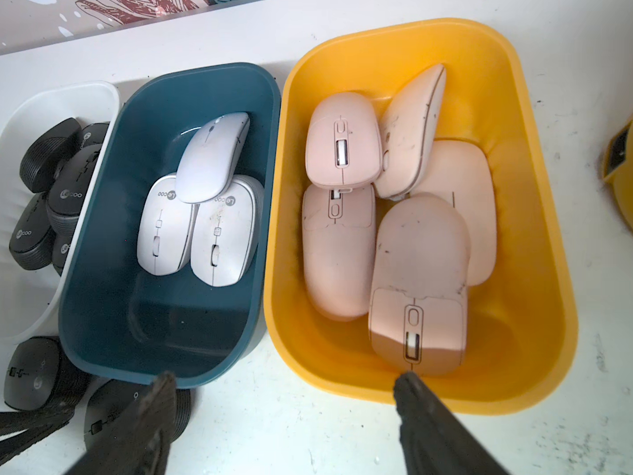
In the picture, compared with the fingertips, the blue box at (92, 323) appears higher.
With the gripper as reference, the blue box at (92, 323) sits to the left.
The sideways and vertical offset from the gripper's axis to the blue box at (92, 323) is 15.9 cm to the left and 9.3 cm down.
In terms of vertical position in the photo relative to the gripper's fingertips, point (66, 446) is further down.
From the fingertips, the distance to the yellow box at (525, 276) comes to 16.9 cm.
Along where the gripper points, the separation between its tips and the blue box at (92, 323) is 11.7 cm.
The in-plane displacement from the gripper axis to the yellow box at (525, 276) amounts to 14.4 cm to the right and 2.3 cm down.
